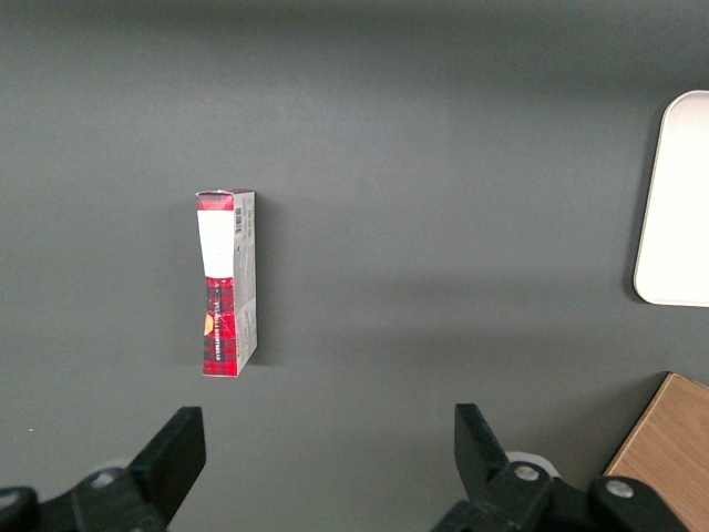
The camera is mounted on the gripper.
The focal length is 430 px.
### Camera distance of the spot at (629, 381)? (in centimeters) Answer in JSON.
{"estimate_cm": 58.1}

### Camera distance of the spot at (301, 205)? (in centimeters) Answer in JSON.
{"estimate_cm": 53.0}

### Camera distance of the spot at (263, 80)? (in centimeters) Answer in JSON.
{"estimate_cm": 50.0}

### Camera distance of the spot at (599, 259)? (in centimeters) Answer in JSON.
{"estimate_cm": 54.7}

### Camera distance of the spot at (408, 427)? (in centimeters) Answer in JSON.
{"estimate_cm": 59.3}

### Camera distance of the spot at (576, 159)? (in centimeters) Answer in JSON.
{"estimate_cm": 52.1}

